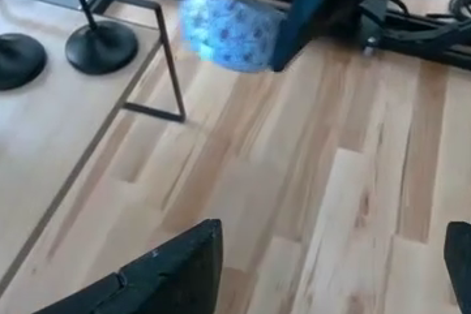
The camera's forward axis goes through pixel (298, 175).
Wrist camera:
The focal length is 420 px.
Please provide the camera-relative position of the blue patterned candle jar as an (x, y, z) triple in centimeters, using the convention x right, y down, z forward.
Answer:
(-3.5, -7.9, 22.0)
